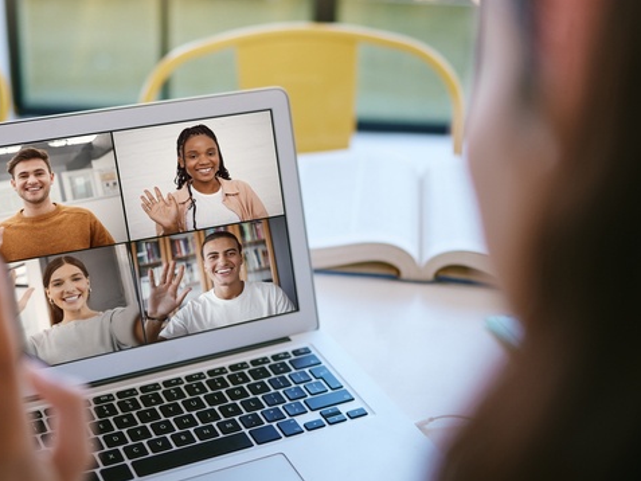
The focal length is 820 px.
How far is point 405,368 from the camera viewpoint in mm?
857

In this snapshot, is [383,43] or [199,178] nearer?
[199,178]

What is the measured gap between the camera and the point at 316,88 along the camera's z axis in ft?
5.42

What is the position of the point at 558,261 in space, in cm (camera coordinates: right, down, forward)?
(9, 1, 31)

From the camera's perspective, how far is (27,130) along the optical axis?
732mm

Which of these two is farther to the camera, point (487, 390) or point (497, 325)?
point (497, 325)

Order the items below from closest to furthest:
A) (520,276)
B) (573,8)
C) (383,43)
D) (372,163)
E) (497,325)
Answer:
(573,8), (520,276), (497,325), (372,163), (383,43)

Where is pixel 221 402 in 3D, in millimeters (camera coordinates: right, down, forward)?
(-90, 145, 737)

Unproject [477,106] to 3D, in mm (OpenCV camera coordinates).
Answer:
(71, -60, 369)

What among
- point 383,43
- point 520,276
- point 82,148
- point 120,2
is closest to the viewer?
point 520,276

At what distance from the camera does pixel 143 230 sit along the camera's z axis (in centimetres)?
77

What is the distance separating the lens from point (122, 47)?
217 inches

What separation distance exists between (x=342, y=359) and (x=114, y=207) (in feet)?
0.88

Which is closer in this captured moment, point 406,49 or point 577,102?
point 577,102

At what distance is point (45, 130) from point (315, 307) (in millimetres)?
326

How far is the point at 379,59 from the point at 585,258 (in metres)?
4.91

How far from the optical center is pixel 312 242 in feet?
3.40

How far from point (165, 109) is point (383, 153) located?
629 millimetres

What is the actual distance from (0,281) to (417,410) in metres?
0.51

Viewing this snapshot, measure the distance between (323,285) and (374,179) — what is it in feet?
0.92

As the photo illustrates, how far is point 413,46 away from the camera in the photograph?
5.54 ft

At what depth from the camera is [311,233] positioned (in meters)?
1.07

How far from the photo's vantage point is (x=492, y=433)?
35 cm
